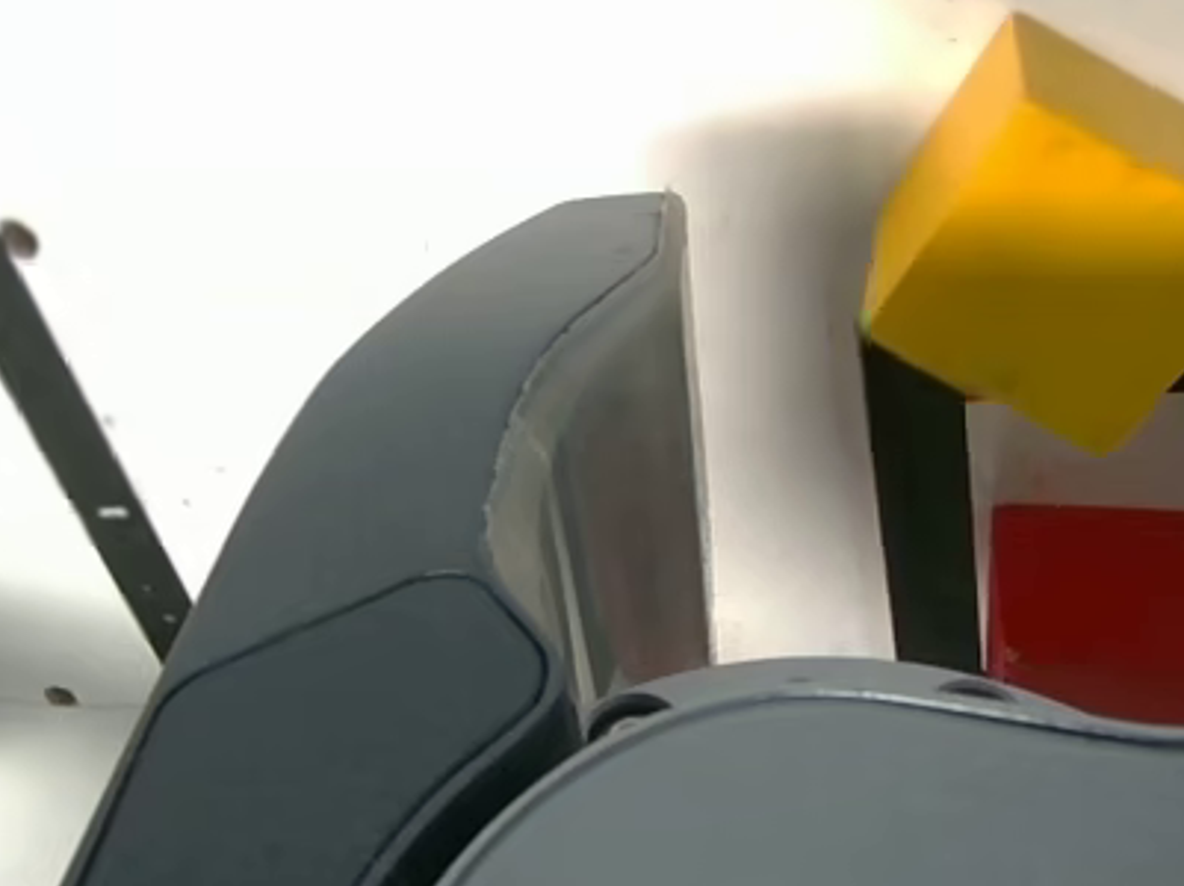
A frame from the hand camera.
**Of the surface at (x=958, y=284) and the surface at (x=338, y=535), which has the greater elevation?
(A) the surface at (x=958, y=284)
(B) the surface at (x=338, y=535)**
(B)

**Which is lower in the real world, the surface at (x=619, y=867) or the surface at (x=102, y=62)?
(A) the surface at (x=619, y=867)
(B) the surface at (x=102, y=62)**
(B)

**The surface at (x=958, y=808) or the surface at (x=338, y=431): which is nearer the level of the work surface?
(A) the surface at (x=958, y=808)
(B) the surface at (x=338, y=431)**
(B)

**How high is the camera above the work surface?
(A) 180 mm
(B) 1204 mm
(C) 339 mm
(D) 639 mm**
(A)

